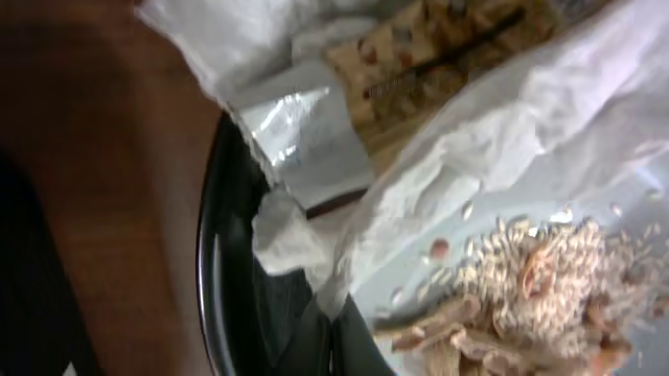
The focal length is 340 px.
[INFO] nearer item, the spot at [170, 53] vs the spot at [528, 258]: the spot at [170, 53]
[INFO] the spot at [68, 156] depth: 12 centimetres
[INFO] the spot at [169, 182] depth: 12 centimetres
